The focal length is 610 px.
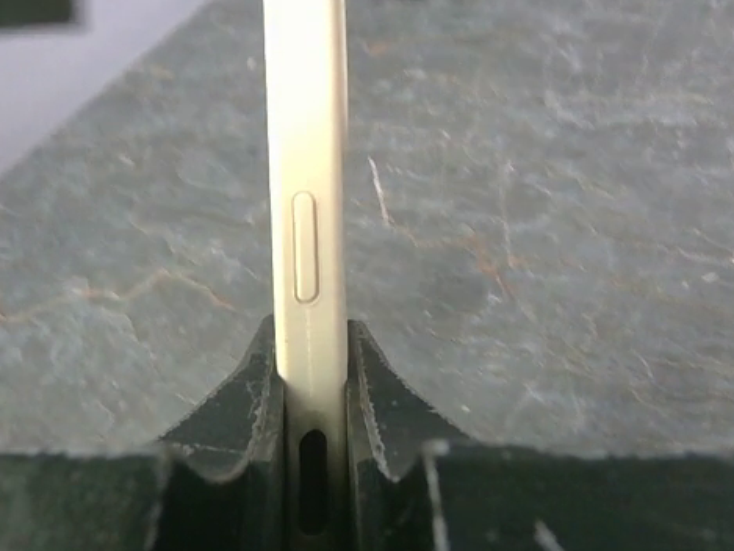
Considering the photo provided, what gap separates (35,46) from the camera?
0.622m

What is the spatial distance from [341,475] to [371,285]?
0.954 feet

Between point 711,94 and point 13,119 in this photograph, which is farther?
point 13,119

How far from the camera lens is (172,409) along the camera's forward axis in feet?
1.244

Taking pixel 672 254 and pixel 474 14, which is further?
pixel 474 14

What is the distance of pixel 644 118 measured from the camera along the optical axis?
1.328 feet

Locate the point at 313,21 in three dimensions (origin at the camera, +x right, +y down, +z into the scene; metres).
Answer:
(-0.008, -0.040, 0.095)

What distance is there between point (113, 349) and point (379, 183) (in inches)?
8.69

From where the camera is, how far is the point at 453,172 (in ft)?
1.390

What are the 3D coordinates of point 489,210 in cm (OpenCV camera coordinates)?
(7.8, -4.2, 39.7)

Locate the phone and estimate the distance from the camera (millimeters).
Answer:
[304,138], 96 millimeters

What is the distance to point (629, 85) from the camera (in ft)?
1.391

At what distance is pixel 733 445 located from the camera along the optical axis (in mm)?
287

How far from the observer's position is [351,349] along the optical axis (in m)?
0.121

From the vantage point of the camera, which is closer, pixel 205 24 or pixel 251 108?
pixel 251 108

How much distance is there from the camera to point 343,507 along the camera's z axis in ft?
0.328

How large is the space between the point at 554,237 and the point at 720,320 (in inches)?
3.81

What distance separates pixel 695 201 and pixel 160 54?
0.530 meters
